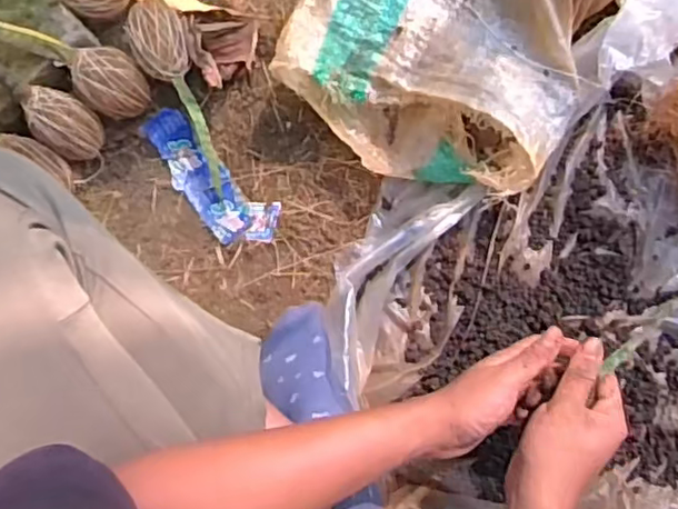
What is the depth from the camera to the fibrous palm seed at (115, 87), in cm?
69.3
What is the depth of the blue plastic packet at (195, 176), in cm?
70.9
